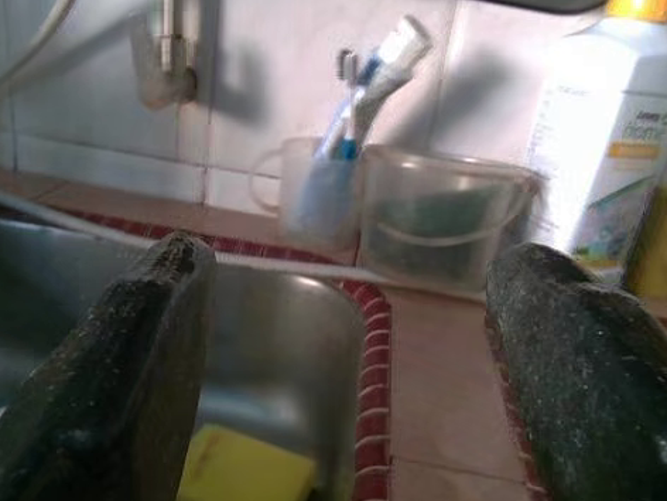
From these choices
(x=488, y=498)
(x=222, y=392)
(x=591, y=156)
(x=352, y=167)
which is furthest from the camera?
(x=222, y=392)

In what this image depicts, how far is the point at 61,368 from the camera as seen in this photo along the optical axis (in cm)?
6.2

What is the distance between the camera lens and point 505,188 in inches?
15.57

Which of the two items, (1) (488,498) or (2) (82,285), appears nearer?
(1) (488,498)

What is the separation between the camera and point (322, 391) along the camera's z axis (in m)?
0.441

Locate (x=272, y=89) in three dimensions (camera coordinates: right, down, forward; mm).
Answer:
(-54, -139, 485)

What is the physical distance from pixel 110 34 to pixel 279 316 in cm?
28.5

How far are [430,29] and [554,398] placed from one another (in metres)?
0.428

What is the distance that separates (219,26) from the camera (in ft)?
1.535

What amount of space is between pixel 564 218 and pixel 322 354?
20.2cm

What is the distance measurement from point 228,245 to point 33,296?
17.9 cm

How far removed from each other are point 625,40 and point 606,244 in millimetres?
139

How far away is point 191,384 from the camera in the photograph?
8.3 cm

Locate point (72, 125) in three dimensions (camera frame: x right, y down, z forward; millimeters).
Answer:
(-244, -117, 513)

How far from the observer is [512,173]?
1.311ft

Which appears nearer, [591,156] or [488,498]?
[488,498]

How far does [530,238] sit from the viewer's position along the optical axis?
42.9 cm

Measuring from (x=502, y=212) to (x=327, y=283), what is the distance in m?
0.138

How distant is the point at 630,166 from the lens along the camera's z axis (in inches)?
15.35

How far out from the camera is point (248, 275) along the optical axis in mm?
451

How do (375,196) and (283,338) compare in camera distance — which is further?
(283,338)

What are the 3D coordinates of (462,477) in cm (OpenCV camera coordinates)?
(5.9, 10.5, 26.8)

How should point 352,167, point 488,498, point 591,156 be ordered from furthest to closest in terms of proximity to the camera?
1. point 352,167
2. point 591,156
3. point 488,498
